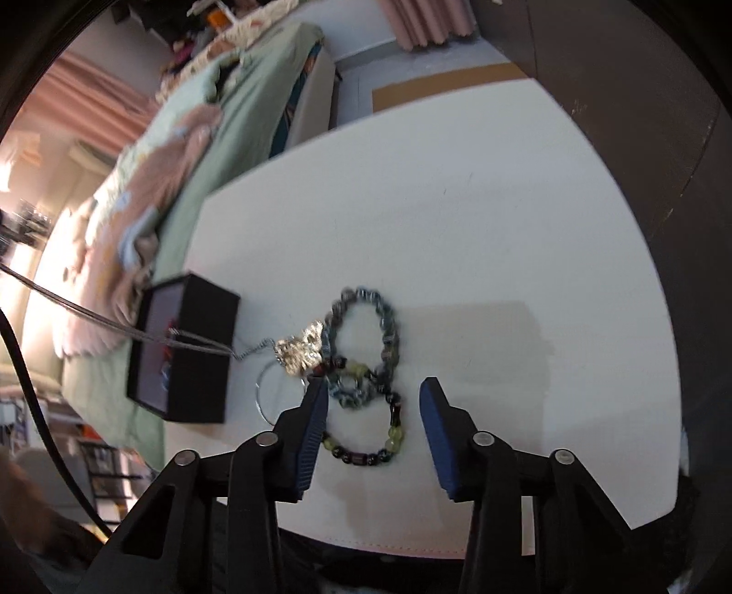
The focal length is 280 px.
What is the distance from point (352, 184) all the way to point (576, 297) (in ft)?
0.60

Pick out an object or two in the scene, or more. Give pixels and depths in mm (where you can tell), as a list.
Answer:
- grey bead bracelet (366, 338)
- chain (114, 326)
- thin silver ring (274, 397)
- black jewelry box (192, 357): 183 mm
- pendant (299, 349): 187 mm
- dark-and-green bead bracelet (366, 438)

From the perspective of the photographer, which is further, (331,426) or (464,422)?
(331,426)

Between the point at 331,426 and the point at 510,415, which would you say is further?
the point at 331,426

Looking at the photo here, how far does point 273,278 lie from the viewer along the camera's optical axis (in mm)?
219

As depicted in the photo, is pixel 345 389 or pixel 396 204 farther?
pixel 396 204

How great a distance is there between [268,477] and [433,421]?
0.06m

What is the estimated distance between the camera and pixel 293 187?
9.66 inches

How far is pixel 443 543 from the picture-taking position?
11.1cm

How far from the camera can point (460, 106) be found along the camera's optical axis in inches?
7.48

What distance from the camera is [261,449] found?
72 mm

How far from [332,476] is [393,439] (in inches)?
1.89

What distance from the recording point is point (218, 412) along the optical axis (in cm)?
19.8

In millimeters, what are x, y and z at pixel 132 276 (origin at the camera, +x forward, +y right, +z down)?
(333, -383, -64)

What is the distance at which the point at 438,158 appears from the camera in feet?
0.60

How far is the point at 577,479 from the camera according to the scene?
0.187 ft

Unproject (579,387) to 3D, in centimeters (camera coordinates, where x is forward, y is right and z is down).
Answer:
(10.8, 10.4, 3.6)

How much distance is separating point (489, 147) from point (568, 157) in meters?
0.06
